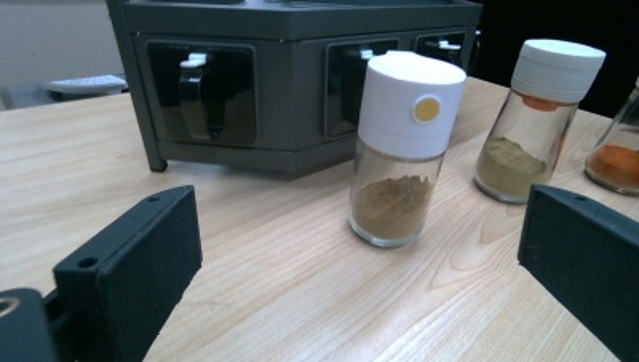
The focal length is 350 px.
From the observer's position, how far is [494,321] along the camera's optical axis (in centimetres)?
19.5

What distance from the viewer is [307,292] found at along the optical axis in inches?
8.03

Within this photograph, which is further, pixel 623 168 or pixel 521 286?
pixel 623 168

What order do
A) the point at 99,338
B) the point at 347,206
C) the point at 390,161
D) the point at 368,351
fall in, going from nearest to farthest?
the point at 99,338 → the point at 368,351 → the point at 390,161 → the point at 347,206

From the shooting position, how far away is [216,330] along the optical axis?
179mm

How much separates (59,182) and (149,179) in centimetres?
6.9

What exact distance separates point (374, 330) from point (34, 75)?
63.42 inches

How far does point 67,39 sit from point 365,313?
1.577 m

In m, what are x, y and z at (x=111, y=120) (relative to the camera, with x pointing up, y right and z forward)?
(0.070, -0.239, 0.397)

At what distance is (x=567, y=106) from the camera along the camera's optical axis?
0.859 ft

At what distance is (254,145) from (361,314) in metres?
0.160

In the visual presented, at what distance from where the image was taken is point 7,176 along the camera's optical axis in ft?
0.965

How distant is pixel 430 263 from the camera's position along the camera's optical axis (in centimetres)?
23.1

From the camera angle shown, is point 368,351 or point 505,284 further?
point 505,284

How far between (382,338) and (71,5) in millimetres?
1583

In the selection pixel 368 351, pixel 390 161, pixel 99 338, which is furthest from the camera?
pixel 390 161

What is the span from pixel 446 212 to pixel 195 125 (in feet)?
0.687

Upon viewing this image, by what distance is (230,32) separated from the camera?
0.806ft

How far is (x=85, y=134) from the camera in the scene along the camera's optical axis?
14.27 inches

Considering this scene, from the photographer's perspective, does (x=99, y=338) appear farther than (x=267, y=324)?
No

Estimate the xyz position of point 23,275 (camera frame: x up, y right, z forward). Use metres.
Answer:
(-0.056, -0.178, 0.208)

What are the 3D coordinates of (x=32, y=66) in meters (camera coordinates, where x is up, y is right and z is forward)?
(0.421, -1.049, 1.261)

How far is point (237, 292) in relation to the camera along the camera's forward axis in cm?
20.1
